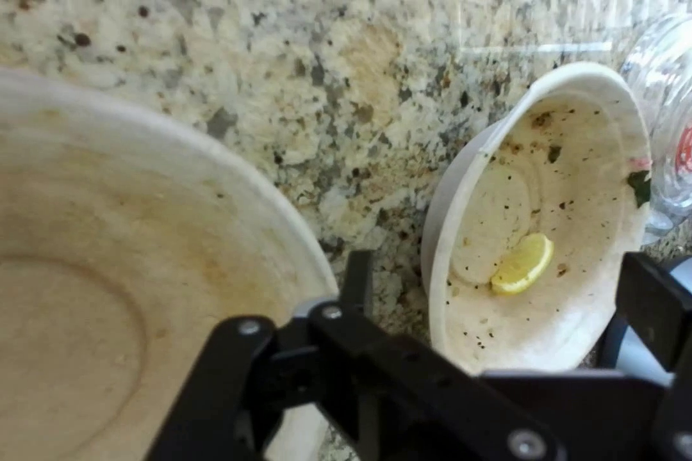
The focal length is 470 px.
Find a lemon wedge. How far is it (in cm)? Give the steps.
Location: (523, 264)
Edges: (495, 293), (548, 239)
Span in pixels = √((548 − 495)² + (293 − 239)²) = 76 px
Physical span ≈ 5.2 cm
Distance from the camera = focal length × physical span ÷ span in pixels = 470 × 5.2 ÷ 76 = 32.2 cm
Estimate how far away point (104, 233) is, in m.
0.16
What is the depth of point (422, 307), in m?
0.29
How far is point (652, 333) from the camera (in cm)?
13.9
